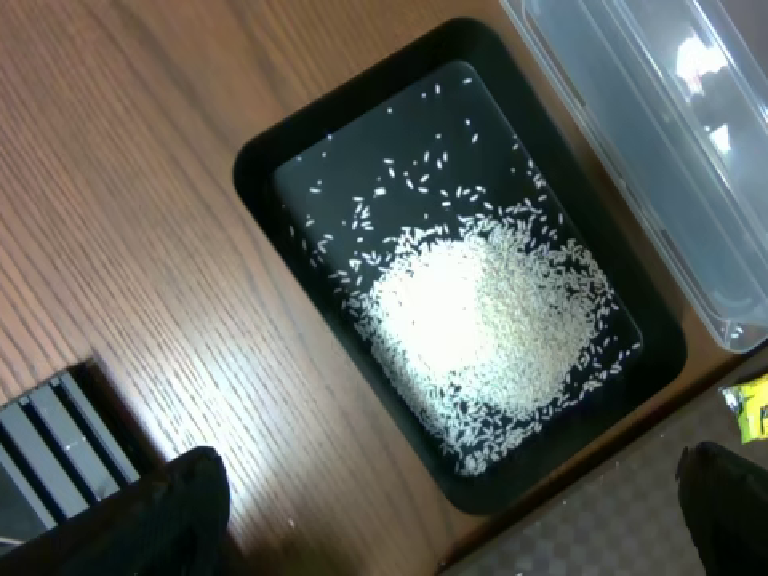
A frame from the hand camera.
Please report the distance between the lens and the black tray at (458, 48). Use centimeters. 34.9 centimetres
What would it take, sideways and vertically, for the arm to point at the black tray in centimeters? right 0.5 centimetres and up 6.4 centimetres
